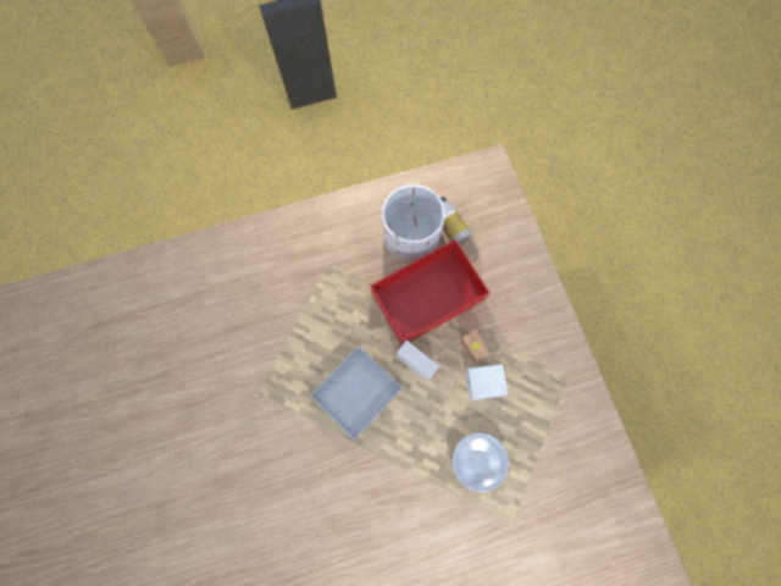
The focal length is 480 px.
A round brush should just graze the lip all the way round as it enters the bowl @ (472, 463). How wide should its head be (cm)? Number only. 11.4
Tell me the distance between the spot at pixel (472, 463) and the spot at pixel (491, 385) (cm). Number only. 17.9
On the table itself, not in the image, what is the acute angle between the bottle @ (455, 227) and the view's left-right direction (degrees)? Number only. 62
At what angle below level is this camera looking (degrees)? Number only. 75
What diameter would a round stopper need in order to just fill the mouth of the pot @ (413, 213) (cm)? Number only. 13.6
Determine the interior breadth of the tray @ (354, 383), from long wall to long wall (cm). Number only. 13.5
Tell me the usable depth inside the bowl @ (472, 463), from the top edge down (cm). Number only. 3.0
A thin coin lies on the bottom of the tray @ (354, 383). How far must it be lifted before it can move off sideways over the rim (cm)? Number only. 2.0
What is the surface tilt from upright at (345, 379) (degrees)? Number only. 90
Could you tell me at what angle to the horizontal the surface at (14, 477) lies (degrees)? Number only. 0
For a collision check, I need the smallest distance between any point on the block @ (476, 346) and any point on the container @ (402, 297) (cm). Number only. 5.4
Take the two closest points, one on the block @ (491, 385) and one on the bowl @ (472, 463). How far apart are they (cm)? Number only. 7.3
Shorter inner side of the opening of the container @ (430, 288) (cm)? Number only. 14.7
